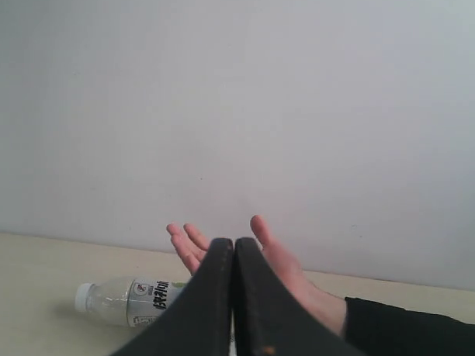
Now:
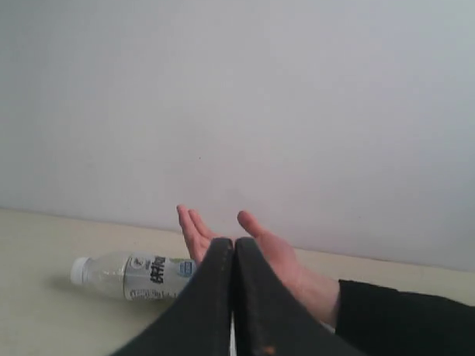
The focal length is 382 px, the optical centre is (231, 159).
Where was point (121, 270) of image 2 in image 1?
[124, 296]
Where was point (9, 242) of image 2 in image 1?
[12, 268]
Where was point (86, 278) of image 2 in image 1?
[90, 304]
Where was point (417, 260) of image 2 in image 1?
[421, 279]
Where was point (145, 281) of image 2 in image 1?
[148, 307]
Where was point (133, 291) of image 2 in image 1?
[136, 317]
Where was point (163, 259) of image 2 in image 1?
[166, 284]
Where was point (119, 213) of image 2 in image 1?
[121, 237]
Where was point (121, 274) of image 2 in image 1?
[124, 300]
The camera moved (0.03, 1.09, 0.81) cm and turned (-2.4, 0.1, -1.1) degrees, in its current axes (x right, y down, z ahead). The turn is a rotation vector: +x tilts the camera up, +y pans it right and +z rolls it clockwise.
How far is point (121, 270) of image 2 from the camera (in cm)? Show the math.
Match in image 1: (124, 296)
Lens distortion: small
Without the rotation = (124, 296) rotated by (2.4, -0.1, 1.1) degrees = (122, 276)
Shift in y = 276 - 270 = 6 px, too small to triangulate
Depth ≈ 53.7 cm
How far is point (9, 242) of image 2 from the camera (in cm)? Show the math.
Match in image 1: (12, 268)
Lens distortion: small
Without the rotation = (12, 268) rotated by (2.4, -0.1, 1.1) degrees = (12, 247)
Shift in y = 247 - 242 = 5 px, too small to triangulate
Depth ≈ 70.4 cm
